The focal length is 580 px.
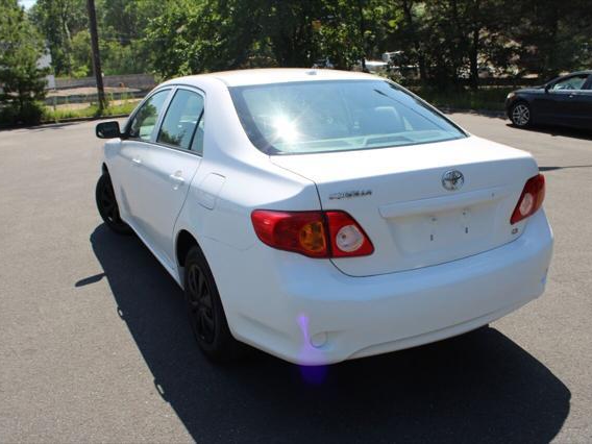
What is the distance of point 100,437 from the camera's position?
9.43 feet

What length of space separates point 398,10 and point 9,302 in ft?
86.7

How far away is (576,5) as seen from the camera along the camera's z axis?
75.0 ft

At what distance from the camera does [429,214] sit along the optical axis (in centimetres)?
275

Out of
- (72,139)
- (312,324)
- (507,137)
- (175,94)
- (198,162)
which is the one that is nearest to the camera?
(312,324)

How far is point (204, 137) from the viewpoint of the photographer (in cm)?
350

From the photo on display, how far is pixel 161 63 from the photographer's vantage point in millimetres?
34932

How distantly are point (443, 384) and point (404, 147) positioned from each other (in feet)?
4.34

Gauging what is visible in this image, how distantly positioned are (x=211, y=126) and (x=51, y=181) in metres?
7.50

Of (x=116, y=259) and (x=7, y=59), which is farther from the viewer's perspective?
(x=7, y=59)

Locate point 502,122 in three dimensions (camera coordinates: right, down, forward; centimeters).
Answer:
(592, -285, 1649)

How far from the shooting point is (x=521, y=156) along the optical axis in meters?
3.06

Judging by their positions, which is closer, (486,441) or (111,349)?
(486,441)

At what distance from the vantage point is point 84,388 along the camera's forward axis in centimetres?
333

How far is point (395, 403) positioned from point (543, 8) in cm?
2400

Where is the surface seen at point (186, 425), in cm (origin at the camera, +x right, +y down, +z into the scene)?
(-55, 103, 293)

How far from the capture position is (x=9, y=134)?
794 inches

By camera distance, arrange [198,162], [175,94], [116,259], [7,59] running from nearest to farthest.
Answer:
[198,162]
[175,94]
[116,259]
[7,59]

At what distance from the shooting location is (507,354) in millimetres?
3486

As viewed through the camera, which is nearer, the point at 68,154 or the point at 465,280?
the point at 465,280

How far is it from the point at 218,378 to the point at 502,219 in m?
1.82

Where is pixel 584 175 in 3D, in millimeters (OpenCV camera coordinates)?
(4361, -702, 8712)

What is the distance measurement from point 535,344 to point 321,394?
56.5 inches
